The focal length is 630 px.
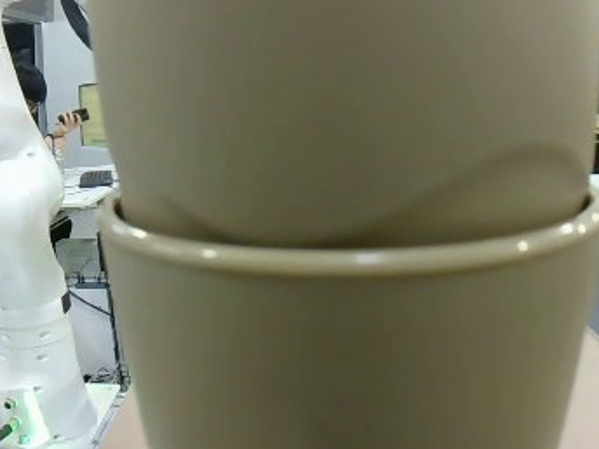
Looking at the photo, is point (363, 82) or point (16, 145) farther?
point (16, 145)

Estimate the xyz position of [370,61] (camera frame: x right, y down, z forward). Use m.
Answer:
(0.007, -0.017, 0.062)

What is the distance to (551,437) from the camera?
8.4cm

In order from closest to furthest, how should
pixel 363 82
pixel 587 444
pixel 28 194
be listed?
pixel 363 82, pixel 587 444, pixel 28 194

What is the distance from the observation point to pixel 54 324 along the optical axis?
79.3 centimetres

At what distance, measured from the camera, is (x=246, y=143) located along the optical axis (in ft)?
0.219

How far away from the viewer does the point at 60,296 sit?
0.802m

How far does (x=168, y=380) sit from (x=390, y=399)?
0.032 metres

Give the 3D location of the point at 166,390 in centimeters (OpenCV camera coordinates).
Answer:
(-1.8, 2.3, 8.3)

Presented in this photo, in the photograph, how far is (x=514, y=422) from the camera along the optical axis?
0.076 meters

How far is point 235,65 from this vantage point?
6.5cm

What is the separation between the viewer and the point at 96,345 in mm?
2438

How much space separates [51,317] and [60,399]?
0.392 feet

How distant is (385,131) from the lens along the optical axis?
64 millimetres

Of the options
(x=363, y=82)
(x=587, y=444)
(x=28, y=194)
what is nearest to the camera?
(x=363, y=82)

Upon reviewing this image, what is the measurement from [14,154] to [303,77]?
74.9 centimetres

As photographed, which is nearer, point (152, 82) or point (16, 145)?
point (152, 82)

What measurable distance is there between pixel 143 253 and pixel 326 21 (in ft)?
0.118

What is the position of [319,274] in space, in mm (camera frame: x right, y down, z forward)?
(2, 5, 66)

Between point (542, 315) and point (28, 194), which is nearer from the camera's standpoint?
point (542, 315)

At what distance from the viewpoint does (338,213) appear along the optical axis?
2.62 inches
